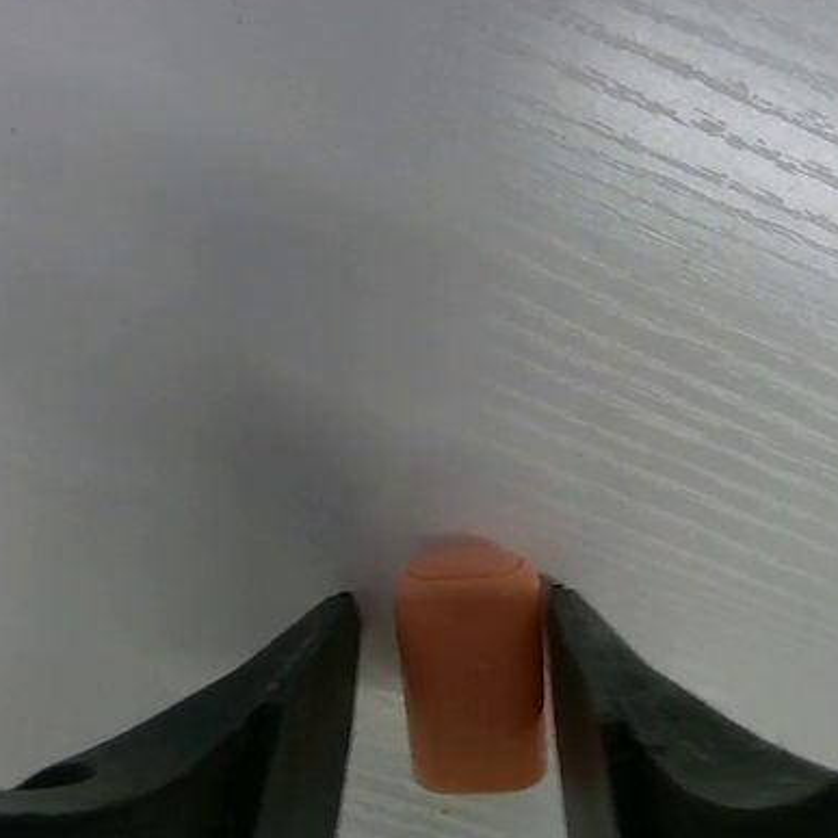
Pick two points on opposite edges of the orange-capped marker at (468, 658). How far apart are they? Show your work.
Physical span ≈ 4.3 cm
Edges: (467, 544), (471, 791)
Apparent span = √((471 − 467)² + (791 − 544)²) = 247 px
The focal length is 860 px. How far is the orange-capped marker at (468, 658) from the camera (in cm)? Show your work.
Depth = focal length × physical span / apparent span = 860 × 4.3 / 247 = 15.0 cm
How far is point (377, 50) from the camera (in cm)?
12.5
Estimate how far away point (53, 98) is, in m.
0.125
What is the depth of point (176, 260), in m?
0.133
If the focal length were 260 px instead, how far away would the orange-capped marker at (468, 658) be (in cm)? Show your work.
Depth = focal length × physical span / apparent span = 260 × 4.3 / 247 = 4.5 cm
